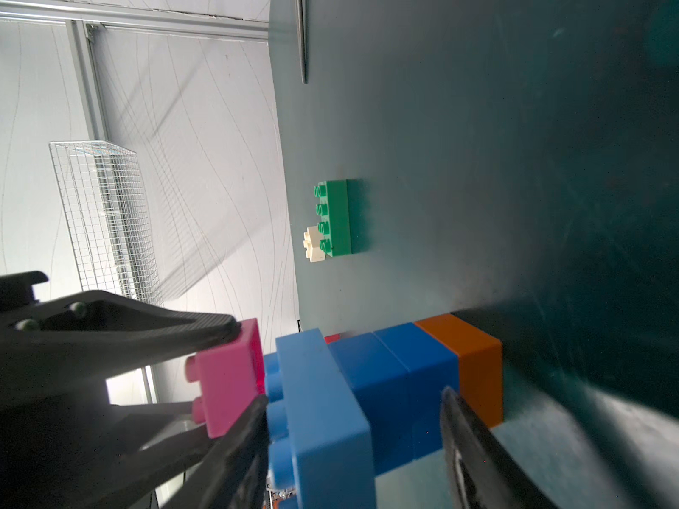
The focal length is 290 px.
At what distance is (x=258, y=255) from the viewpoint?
843 millimetres

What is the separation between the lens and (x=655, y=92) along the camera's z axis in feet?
0.184

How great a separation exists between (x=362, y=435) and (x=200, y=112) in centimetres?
86.5

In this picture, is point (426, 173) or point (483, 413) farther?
point (426, 173)

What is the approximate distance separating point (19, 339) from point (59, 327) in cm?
2.0

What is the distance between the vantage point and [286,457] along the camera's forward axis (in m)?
0.070

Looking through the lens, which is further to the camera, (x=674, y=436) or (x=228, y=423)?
(x=228, y=423)

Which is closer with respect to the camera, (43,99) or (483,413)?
(483,413)

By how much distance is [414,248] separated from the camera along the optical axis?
15.3 centimetres

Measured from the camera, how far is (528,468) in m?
0.097

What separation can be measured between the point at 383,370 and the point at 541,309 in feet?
0.170

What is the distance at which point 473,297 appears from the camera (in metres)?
0.114

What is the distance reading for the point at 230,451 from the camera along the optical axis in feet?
0.249

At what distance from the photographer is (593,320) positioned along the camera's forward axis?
72 mm

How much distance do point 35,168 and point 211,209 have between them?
0.373m

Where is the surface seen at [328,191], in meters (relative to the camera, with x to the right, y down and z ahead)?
(-0.009, -0.052, 0.251)

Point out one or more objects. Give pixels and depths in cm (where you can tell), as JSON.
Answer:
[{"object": "orange brick", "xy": [473, 366], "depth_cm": 9.8}, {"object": "cream brick", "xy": [315, 247]}]

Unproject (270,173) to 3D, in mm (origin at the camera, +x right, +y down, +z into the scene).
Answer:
(-192, -215, 812)
